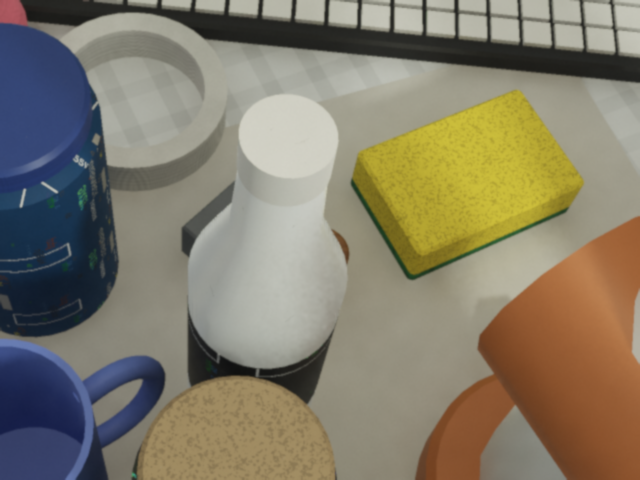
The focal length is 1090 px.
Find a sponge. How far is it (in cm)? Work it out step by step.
Position in the image: (464, 183)
Opposite edges: (373, 221), (555, 140)
Span in the image = sqrt((555 - 373)^2 + (221 - 140)^2) = 199 px
Physical span ≈ 10.7 cm
Depth = focal length * physical span / span in the image = 1090 * 10.7 / 199 = 58.6 cm
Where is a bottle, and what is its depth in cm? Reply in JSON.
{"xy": [270, 256], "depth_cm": 36.4}
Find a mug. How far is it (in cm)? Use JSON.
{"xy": [58, 414], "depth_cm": 48.3}
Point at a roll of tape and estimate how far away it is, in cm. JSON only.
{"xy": [178, 54], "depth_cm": 60.3}
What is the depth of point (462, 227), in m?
0.551
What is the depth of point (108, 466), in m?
0.507
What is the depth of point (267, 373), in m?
0.420
